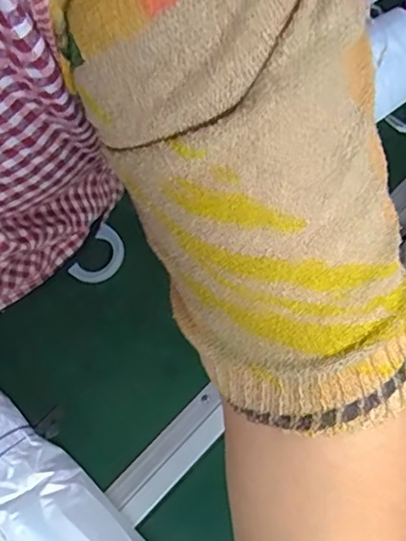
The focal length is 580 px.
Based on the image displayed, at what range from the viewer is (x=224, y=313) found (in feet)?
0.75

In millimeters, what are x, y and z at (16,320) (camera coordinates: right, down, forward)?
(-172, 49, 552)

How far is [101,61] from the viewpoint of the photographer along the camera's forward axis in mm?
192

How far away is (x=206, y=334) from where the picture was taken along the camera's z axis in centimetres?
25.1

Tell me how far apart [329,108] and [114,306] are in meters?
0.39

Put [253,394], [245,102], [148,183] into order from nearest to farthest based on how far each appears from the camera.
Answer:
[245,102] → [148,183] → [253,394]

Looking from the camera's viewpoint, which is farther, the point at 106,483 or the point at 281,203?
the point at 106,483

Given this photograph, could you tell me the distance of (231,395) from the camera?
25.8 cm

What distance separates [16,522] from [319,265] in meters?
0.35

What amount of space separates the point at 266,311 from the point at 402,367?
2.47 inches

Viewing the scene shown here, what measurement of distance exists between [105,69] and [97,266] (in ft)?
1.28

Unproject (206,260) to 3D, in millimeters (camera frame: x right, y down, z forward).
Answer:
(2, -3, 218)

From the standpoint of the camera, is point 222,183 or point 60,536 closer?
point 222,183

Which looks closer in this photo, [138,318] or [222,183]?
[222,183]

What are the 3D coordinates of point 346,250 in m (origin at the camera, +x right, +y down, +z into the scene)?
(0.054, -0.007, 0.215)

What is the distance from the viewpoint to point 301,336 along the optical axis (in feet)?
0.72

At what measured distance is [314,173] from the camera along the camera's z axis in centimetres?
20.3

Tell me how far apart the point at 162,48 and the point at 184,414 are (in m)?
0.39

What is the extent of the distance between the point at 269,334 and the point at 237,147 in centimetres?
7.3

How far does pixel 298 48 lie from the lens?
18.5 cm

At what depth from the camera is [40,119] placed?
26.6 cm

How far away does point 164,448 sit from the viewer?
506 millimetres

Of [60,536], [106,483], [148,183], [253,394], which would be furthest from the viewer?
[106,483]
